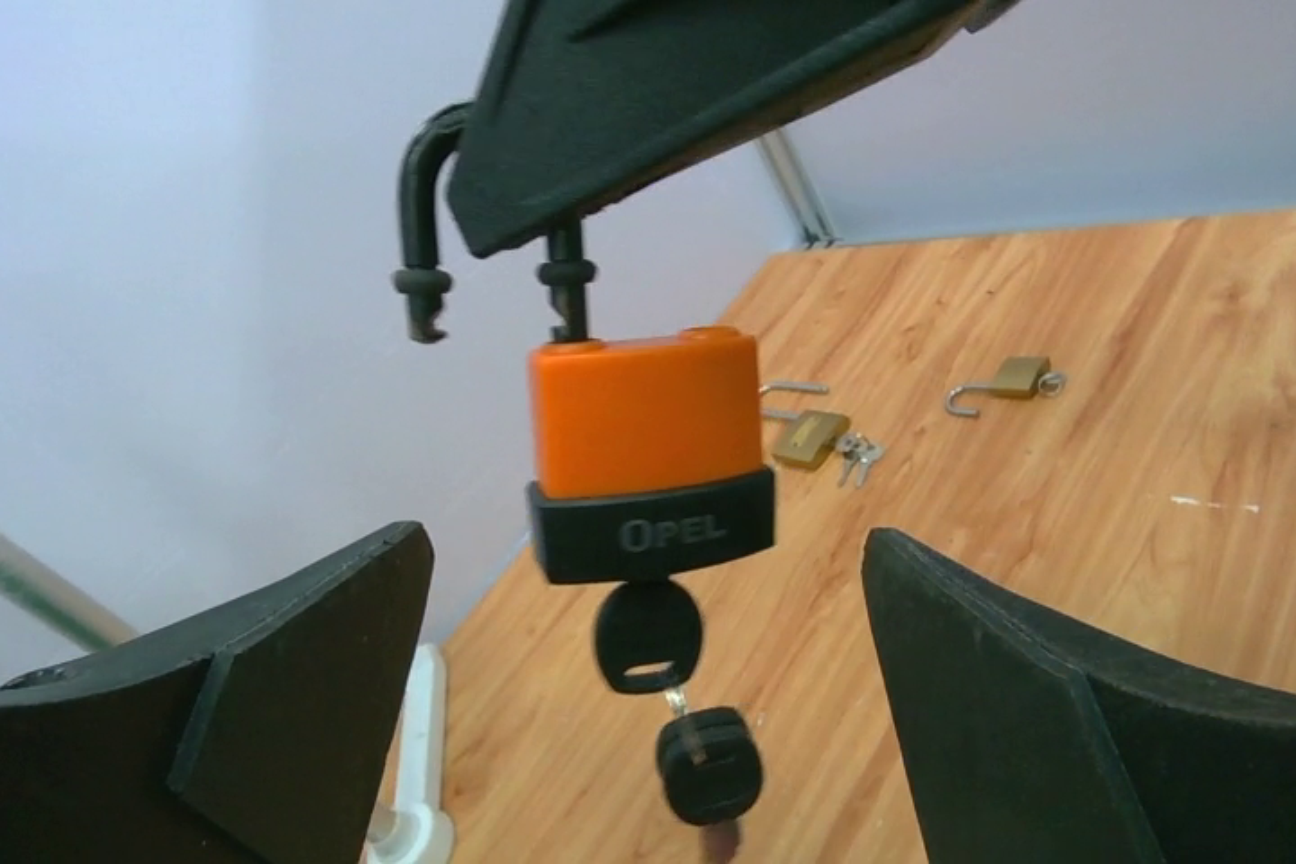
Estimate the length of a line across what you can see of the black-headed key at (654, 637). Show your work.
Real size ≈ 2.1 cm
Opposite edges: (594, 637), (702, 637)
Size in the image = 702 − 594 = 108 px
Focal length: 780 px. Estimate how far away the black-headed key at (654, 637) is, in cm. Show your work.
Depth = focal length × real size ÷ size in the image = 780 × 2.1 ÷ 108 = 15.2 cm
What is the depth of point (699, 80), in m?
0.112
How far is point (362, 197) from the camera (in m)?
0.652
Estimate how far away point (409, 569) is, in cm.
13.9
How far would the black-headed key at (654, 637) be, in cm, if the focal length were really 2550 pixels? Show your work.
Depth = focal length × real size ÷ size in the image = 2550 × 2.1 ÷ 108 = 49.6 cm
